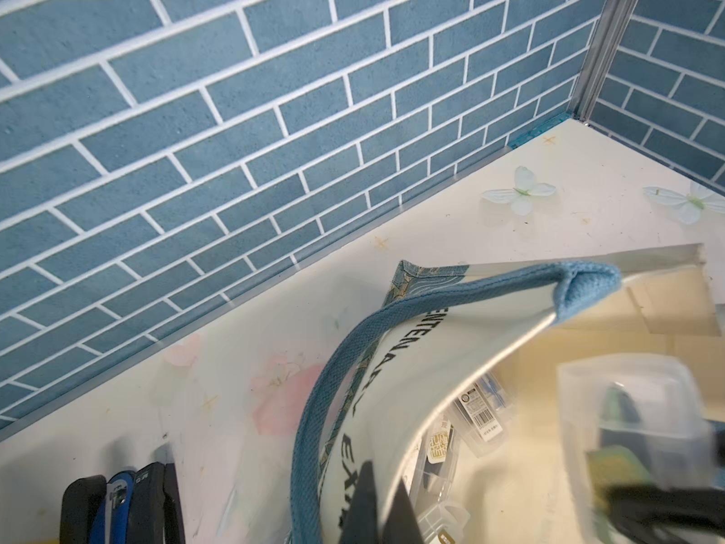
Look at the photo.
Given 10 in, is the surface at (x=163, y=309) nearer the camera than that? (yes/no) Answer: no
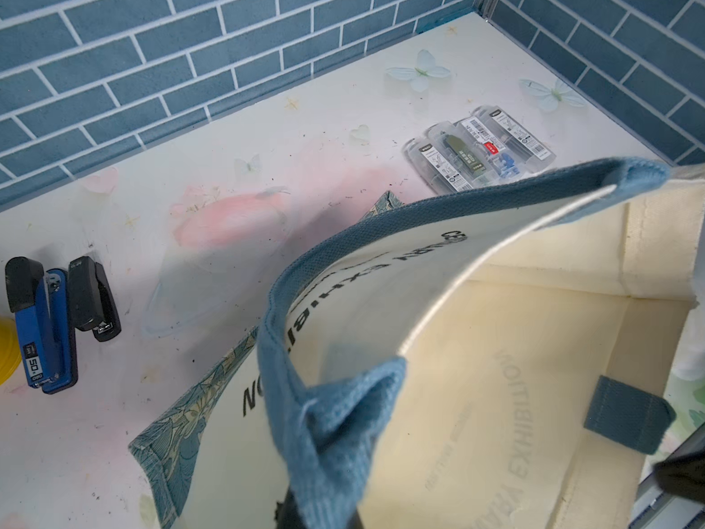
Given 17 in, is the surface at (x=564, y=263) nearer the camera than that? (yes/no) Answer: yes
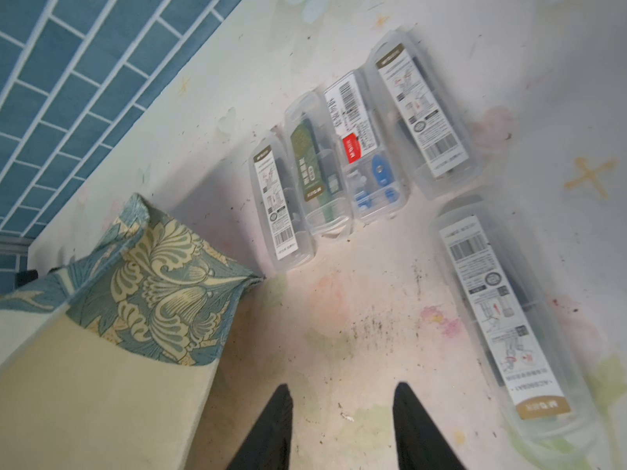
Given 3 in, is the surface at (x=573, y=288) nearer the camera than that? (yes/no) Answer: no
